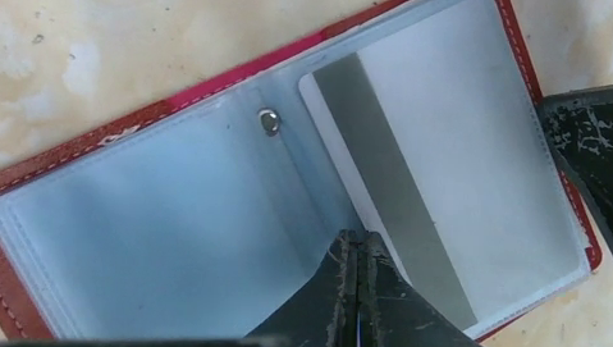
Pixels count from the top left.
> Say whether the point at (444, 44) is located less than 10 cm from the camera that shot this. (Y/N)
N
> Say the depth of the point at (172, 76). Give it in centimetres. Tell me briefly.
Roughly 14.6 cm from the viewpoint.
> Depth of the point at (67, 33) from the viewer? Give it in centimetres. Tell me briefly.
Roughly 14.0 cm.
